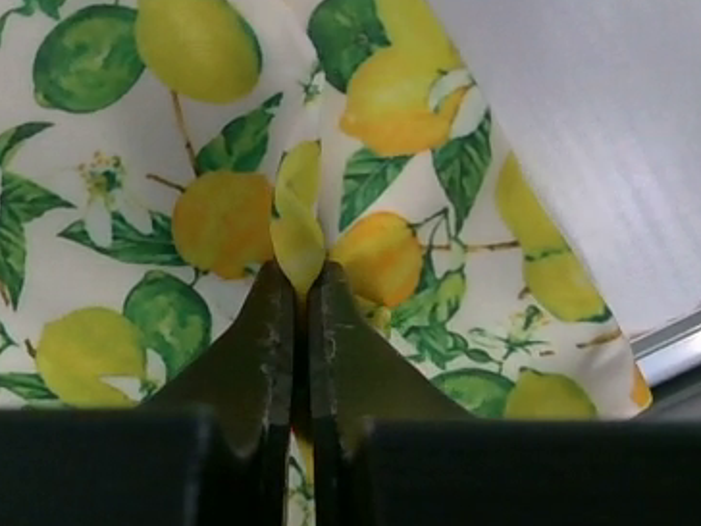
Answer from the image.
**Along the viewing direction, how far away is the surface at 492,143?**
Approximately 138 mm.

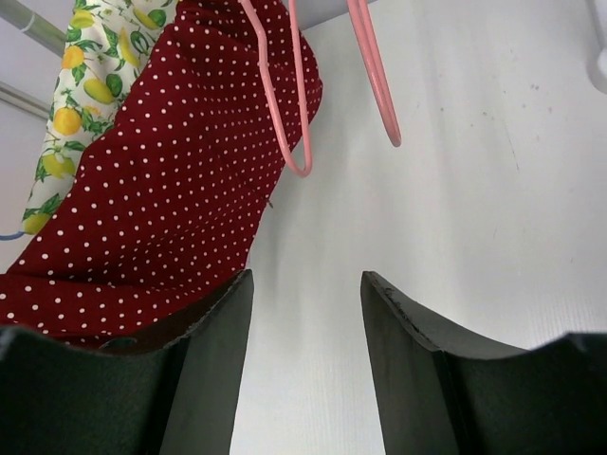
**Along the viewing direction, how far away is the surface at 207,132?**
Approximately 336 mm.

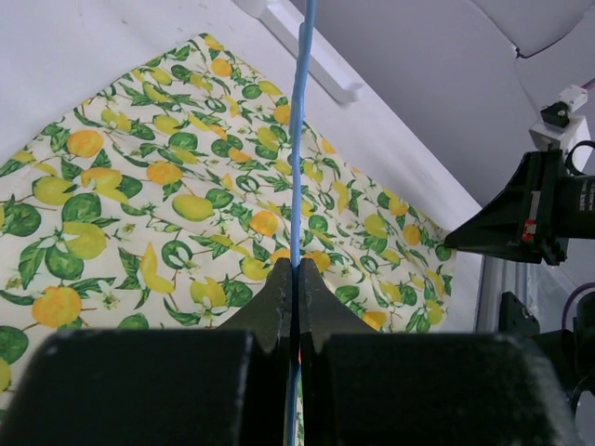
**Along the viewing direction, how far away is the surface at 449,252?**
Approximately 395 mm.

